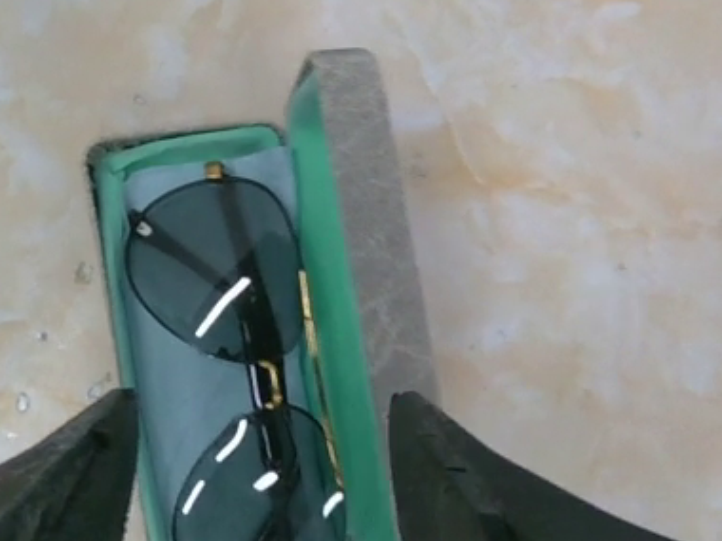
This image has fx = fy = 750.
0.4 m: is the point at <614, 437> farther than that from the camera? Return a boolean.
=> False
please estimate depth for the point at <618, 204>
=> 0.293 m.
Can you tell me whether the point at <415, 50> or the point at <335, 278> is closer to the camera?
=> The point at <335, 278>.
does the point at <192, 405> exceed 0.42 m in distance from the camera
Return a boolean.
=> False
